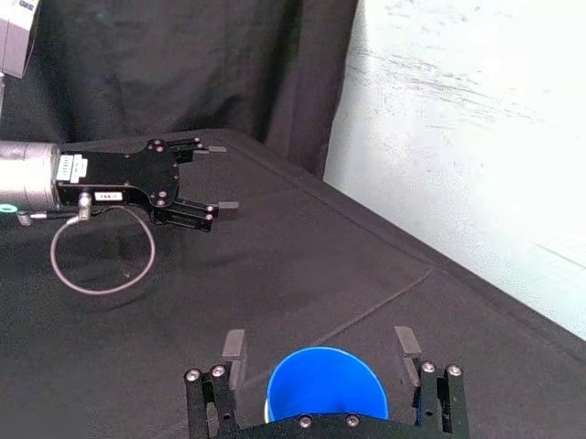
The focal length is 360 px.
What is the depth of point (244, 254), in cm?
43.7
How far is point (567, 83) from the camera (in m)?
0.540
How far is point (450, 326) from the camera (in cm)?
37.1
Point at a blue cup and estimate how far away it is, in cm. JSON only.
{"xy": [318, 380], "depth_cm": 22.3}
